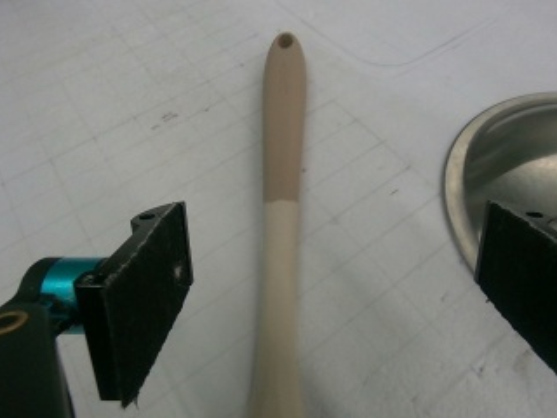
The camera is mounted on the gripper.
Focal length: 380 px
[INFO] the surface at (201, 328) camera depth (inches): 6
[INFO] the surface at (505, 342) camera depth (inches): 5
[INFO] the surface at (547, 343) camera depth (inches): 3
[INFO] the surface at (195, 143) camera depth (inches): 8
